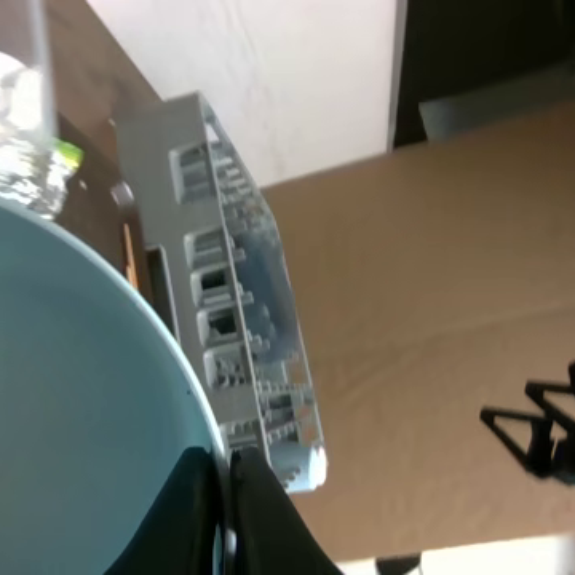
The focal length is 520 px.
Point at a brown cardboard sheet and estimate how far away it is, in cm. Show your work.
Position in the image: (468, 256)
Edges: (459, 138), (507, 537)
Apparent size = √((507 − 459)² + (537 − 138)²) = 402 px
Real size ≈ 80.9 cm
Depth = focal length × real size / apparent size = 520 × 80.9 / 402 = 104.6 cm
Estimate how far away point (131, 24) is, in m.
0.631
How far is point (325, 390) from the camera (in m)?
1.108
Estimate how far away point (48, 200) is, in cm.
31.2
